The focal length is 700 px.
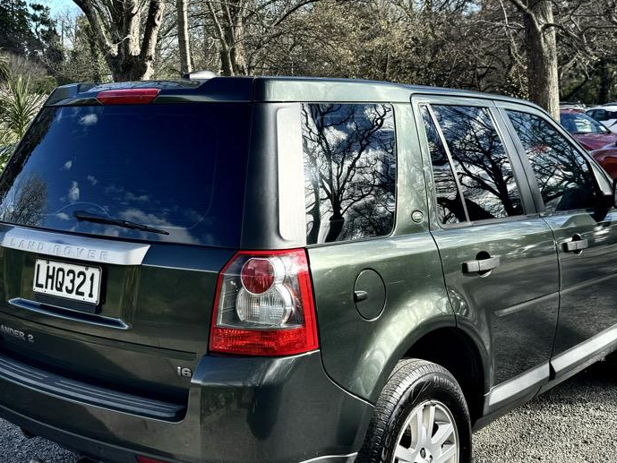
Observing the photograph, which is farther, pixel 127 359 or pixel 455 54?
pixel 455 54

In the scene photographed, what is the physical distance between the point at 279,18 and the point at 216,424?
1539 centimetres

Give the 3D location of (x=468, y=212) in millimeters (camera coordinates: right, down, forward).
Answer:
(692, -84, 3035)

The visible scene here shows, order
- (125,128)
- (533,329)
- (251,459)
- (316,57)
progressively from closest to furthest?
(251,459), (125,128), (533,329), (316,57)

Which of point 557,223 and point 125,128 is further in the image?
point 557,223

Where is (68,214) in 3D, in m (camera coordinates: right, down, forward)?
(-0.91, -0.07, 2.62)

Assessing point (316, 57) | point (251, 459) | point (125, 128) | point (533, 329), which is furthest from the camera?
point (316, 57)

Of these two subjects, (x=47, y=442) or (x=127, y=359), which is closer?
(x=127, y=359)

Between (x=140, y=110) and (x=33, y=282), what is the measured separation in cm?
78

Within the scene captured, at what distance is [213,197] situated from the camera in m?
2.30

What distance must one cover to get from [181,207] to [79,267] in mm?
469

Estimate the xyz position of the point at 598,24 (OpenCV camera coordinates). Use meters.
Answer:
(9.18, -6.57, 22.11)

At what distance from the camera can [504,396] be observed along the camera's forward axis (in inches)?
124

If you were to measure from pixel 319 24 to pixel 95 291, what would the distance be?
1905 cm

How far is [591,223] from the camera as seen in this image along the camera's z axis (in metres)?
3.81

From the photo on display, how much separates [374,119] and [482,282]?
0.83 metres

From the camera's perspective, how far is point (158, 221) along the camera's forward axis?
7.78ft

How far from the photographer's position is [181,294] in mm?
2261

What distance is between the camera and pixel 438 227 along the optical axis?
2820 millimetres

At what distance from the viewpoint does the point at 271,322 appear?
221 cm

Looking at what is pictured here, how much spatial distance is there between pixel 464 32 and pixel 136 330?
23.9 meters

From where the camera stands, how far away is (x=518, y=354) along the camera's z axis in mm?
3203

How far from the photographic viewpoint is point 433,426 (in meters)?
2.73
